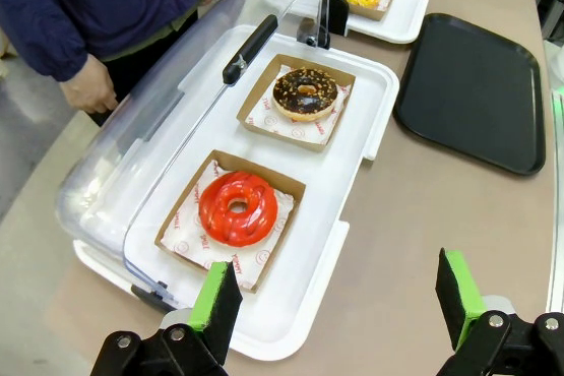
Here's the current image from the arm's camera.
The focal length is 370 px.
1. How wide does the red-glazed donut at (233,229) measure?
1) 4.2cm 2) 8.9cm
2)
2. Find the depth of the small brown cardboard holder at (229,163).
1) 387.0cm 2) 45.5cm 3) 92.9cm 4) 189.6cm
2)
